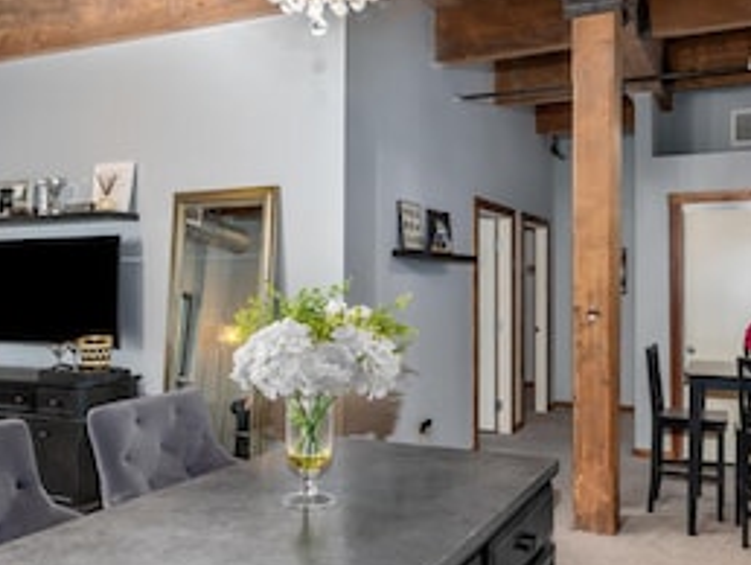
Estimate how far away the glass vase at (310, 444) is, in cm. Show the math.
Edge pixels: (310, 396), (310, 505)
Actual size ≈ 25.6 cm
Apparent size = 505 - 396 = 109 px
Focal length ≈ 790 px
Distance = focal length * actual size / apparent size = 790 * 25.6 / 109 = 185.5 cm
